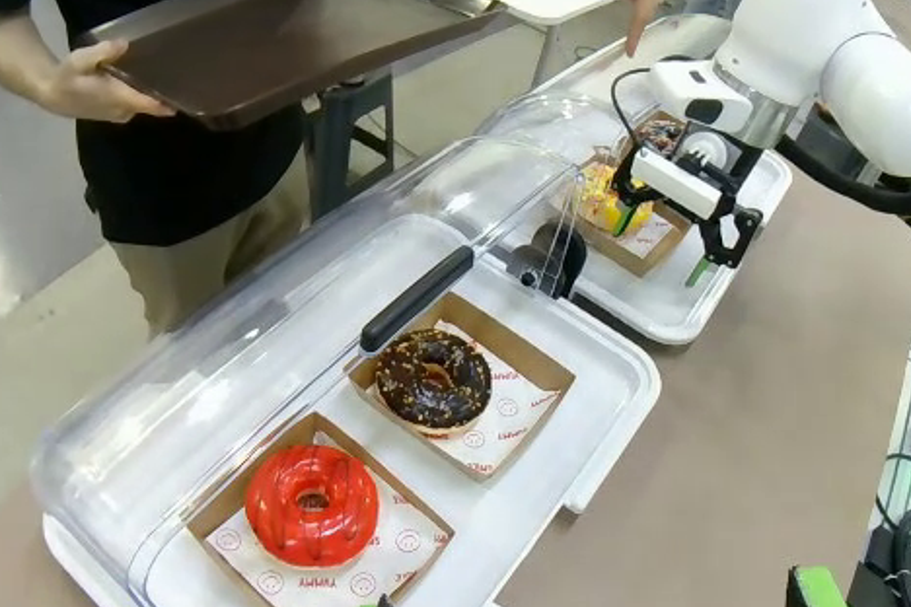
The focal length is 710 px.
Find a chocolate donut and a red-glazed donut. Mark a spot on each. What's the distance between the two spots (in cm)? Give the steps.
Chocolate donut: pixel (435, 378), depth ≈ 59.1 cm
Red-glazed donut: pixel (312, 500), depth ≈ 49.9 cm
Difference across the image ≈ 12.2 cm
Depth difference = 59.1 − 49.9 = 9.2 cm
Total distance = √(difference across the image² + depth difference²) = √(12.2² + 9.2²) = 15.3 cm
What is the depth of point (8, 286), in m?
1.473
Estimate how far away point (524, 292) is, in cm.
72.5
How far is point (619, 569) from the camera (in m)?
0.587
